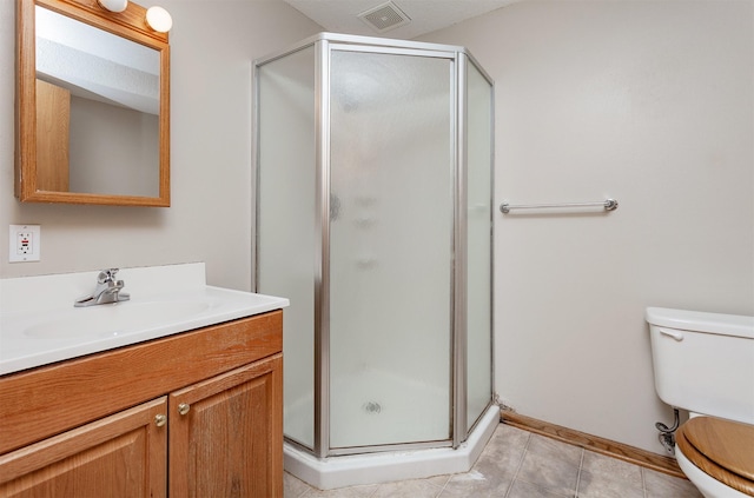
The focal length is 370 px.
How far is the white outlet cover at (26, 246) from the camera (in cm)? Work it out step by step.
Edge pixels: (24, 224), (24, 262)
Real size ≈ 11.6 cm
Apparent size = 262 - 224 = 38 px
Distance from the camera = focal length · real size / apparent size = 370 · 11.6 / 38 = 112.9 cm
